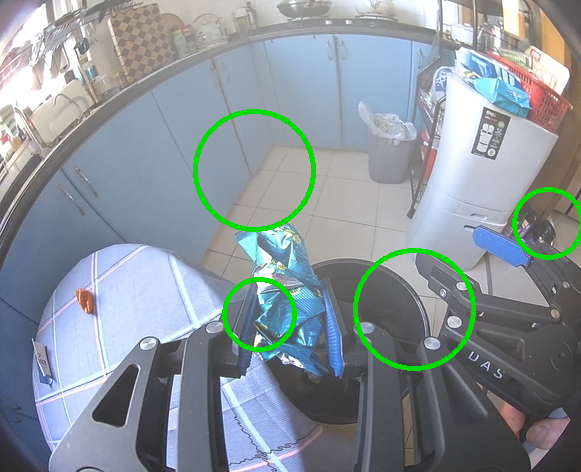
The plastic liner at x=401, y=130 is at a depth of 85.8 centimeters.
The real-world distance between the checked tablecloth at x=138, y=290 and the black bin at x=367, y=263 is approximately 30.6 centimeters.
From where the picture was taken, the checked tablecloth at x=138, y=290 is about 23.6 centimeters away.
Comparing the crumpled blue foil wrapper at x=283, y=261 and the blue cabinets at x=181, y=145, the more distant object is the blue cabinets.
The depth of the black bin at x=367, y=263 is 28.6 centimeters.
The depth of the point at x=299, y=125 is 123.3 centimeters.
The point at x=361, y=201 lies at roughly 105.3 centimeters from the camera.
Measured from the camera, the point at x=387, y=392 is 4.5 centimeters away.
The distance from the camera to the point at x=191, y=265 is 25.4 centimeters.
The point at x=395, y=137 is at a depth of 84.9 centimeters.
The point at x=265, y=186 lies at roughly 120.9 centimeters from the camera.
